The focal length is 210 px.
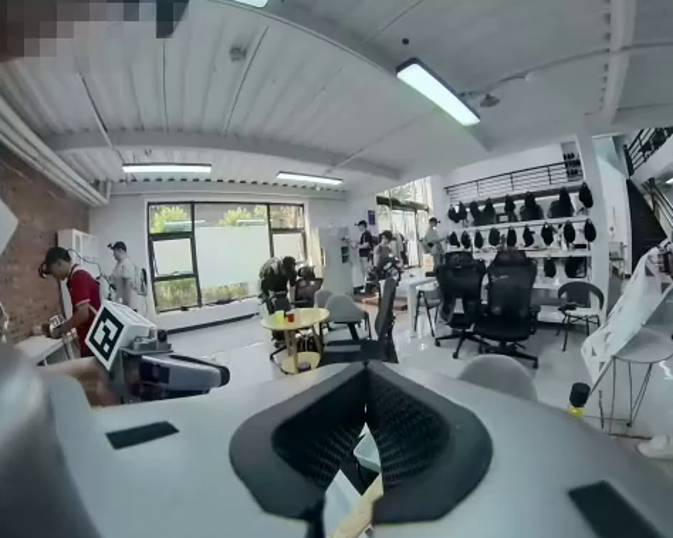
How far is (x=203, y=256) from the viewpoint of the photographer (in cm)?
429.1

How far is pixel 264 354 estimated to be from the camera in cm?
276.9

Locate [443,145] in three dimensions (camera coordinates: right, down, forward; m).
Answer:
(1.706, -2.030, 2.914)

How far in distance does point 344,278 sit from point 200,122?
4124mm

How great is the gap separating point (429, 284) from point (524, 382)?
2407 millimetres

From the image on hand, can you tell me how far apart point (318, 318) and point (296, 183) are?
3832mm

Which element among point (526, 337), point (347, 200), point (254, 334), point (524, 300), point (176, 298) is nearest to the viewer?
point (526, 337)

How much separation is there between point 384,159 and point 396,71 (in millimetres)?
2528

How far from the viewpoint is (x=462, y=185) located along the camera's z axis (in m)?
7.706

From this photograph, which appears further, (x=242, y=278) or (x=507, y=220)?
(x=242, y=278)

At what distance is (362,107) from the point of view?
81.85 inches

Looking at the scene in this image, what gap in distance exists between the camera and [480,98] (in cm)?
168.4

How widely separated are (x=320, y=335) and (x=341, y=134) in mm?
2612

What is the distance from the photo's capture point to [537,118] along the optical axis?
1760 mm

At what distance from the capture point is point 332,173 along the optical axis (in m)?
4.100

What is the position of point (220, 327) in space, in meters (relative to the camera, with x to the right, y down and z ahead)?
(-2.312, 1.155, 4.049)

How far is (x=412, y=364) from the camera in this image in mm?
2050

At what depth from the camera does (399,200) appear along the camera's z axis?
524.6cm

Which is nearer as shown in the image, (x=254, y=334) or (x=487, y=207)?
(x=487, y=207)

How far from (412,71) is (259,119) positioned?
184.8cm

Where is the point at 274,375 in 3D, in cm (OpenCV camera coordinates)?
(-69.2, 115.8, 222.5)

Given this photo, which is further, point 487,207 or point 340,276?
point 340,276

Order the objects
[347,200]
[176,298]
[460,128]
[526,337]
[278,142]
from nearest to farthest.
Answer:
1. [526,337]
2. [460,128]
3. [278,142]
4. [176,298]
5. [347,200]
